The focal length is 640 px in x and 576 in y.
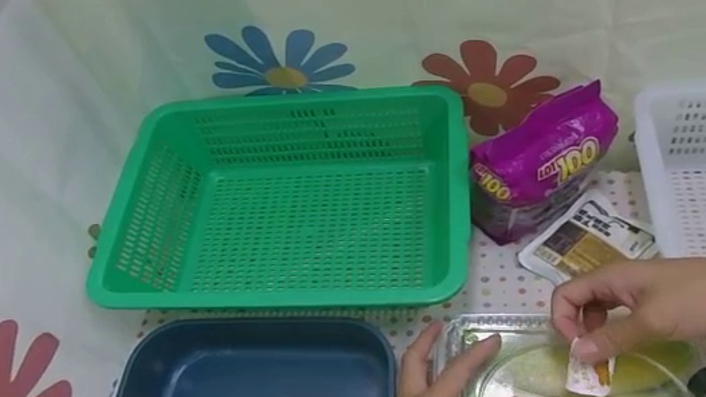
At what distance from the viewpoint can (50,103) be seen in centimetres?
57.1

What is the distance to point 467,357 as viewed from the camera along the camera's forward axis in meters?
0.479

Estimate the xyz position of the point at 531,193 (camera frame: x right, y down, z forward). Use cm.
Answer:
(15.8, -0.5, 55.3)

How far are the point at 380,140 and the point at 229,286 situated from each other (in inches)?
9.59

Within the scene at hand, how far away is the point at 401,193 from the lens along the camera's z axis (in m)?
0.713

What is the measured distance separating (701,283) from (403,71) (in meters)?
0.365

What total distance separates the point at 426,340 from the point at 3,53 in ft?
1.368

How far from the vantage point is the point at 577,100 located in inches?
21.60

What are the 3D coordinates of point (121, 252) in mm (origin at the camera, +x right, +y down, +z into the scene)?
(-227, 59, 647)

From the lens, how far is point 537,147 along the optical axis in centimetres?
55.0

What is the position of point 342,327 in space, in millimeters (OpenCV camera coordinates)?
(-9, 145, 651)

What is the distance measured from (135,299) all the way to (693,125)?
1.939 ft

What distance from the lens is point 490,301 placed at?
61.9 centimetres

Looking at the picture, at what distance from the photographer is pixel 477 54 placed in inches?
23.46

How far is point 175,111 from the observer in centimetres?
73.2

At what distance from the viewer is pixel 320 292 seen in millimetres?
666
